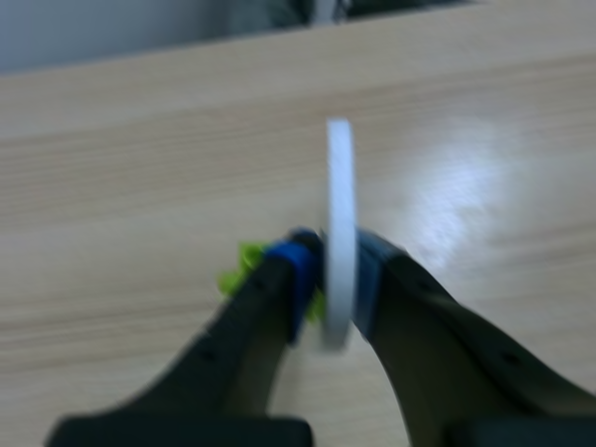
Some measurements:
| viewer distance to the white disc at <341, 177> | 121 mm |
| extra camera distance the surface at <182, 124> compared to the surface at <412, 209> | 45 mm |
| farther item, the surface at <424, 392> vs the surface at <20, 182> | The surface at <20, 182> |
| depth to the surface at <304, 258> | 129 mm |
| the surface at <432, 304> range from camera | 97 mm |
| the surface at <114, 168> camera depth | 251 mm |
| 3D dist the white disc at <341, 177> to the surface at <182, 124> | 179 mm |
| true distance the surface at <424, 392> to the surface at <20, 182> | 289 mm |
